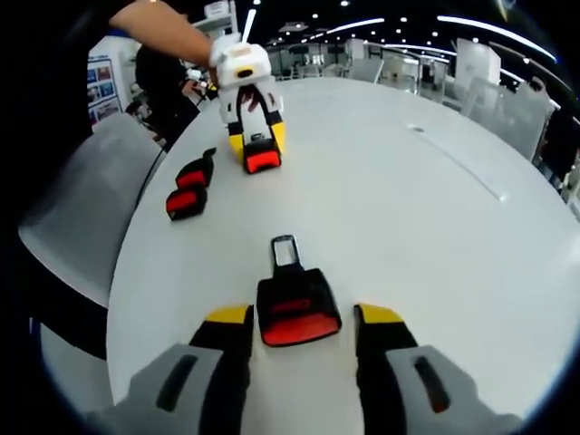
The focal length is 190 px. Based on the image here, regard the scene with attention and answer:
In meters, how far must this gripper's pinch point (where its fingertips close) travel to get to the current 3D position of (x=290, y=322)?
0.030

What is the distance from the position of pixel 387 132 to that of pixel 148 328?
1.622 feet

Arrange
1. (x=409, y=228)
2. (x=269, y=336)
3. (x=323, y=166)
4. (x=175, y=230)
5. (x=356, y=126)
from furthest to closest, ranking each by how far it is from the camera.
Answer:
(x=356, y=126)
(x=323, y=166)
(x=175, y=230)
(x=409, y=228)
(x=269, y=336)

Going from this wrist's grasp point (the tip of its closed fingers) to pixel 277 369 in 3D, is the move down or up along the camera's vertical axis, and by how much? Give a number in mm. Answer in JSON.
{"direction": "down", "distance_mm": 36}

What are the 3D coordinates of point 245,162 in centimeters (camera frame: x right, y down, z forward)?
(-7.2, -8.6, 25.5)

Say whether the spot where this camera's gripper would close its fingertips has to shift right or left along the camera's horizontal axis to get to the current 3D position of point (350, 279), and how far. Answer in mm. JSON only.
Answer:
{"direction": "right", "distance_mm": 39}

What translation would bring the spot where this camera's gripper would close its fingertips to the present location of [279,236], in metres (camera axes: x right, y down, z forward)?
(-0.019, -0.050, 0.051)

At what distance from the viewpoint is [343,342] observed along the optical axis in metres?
0.110

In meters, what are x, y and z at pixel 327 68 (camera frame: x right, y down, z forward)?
(0.850, -4.227, 3.898)

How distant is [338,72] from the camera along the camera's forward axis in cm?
391.4

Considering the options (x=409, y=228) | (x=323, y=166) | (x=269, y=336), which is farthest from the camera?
(x=323, y=166)

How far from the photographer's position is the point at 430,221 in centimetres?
17.2

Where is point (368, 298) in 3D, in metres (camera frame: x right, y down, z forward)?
(0.054, 0.057, 0.130)

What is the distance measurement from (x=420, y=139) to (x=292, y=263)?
1.261ft

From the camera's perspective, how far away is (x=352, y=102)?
0.532 metres

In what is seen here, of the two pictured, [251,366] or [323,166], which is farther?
[323,166]

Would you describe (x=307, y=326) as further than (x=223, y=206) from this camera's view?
No

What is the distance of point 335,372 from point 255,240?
0.134 m

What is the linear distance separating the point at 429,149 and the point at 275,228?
1.099 ft

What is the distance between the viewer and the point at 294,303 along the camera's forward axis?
104mm

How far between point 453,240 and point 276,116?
0.279 meters

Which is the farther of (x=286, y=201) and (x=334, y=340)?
(x=286, y=201)

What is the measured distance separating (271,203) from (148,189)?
0.913 feet

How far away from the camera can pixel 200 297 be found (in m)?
0.142

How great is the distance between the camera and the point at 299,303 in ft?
0.339

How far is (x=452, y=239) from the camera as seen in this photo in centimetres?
15.1

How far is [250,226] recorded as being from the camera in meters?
0.194
